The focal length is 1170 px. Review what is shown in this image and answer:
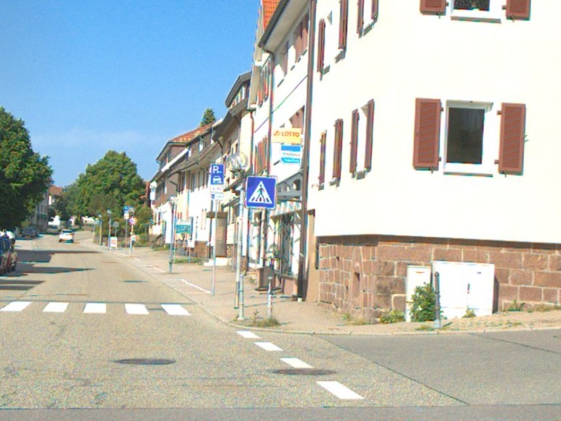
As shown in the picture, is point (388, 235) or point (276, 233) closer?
point (388, 235)

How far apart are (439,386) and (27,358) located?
5.81 m

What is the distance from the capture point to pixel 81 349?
16909 mm

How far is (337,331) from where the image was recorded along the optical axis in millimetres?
20998

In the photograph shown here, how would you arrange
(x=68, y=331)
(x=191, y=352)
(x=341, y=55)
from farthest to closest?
(x=341, y=55)
(x=68, y=331)
(x=191, y=352)

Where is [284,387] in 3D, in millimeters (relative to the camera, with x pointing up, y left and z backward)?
(-1788, -42, -12374)

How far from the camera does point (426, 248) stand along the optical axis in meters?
22.9

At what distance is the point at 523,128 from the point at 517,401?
12.2 m

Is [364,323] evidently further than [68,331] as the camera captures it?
Yes

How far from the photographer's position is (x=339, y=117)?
27353 mm

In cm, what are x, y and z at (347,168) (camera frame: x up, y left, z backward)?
(88, -148, -2611)

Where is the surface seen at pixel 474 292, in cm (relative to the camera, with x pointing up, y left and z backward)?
(-149, -369, -2258)

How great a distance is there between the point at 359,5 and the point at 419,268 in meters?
6.22

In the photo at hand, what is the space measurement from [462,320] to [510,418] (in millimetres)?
10912

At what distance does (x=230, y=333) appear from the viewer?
20496mm

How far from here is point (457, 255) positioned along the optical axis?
23.0 m

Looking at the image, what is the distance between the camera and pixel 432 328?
20.5 m

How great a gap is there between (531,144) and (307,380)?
37.0ft

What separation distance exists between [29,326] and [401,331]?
22.2ft

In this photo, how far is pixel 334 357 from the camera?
16.1 m

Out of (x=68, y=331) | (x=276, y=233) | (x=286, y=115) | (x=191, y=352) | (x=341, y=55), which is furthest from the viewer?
(x=276, y=233)

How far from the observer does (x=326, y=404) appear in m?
11.1

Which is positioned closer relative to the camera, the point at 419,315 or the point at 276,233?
the point at 419,315
